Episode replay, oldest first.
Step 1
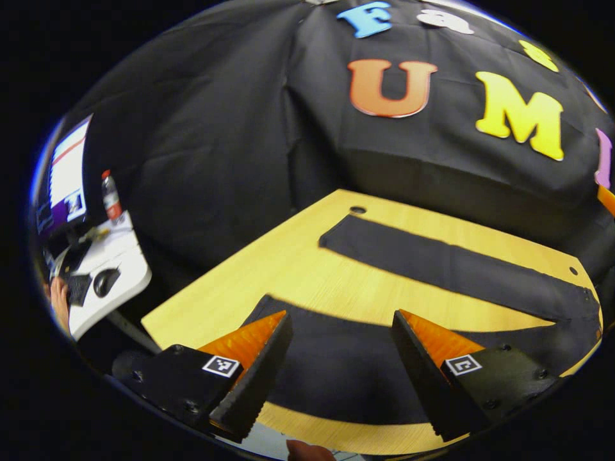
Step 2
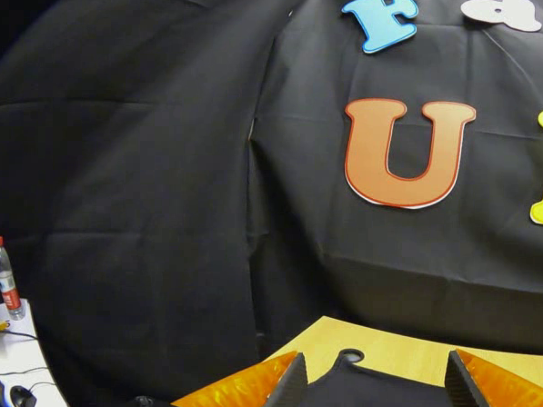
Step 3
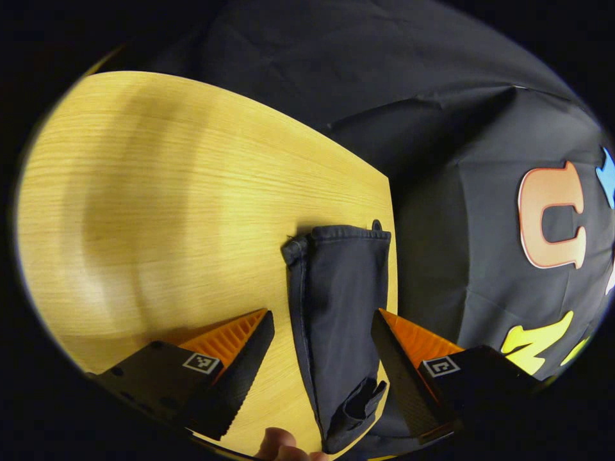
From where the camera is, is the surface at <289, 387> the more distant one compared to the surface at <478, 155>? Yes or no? no
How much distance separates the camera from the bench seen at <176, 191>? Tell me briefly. About 10.6 cm from the camera.
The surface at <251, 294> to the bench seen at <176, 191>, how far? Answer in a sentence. I get 9.7 cm.
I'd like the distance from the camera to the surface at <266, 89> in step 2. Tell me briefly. Close to 81.8 cm.
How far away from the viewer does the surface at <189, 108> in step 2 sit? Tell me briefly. Depth: 74.2 cm.
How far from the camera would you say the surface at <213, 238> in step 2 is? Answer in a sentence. Its depth is about 79.7 cm.
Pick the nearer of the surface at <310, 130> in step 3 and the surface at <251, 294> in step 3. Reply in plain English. The surface at <251, 294> in step 3, by the look of it.
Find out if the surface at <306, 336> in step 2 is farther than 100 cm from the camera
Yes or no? no
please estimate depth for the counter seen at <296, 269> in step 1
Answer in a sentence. The depth is 36.7 cm.
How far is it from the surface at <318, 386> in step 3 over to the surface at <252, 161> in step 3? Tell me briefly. Best guess: 26.8 cm.
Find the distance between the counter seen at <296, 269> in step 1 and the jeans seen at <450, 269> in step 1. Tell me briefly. Looks like 30.8 cm.
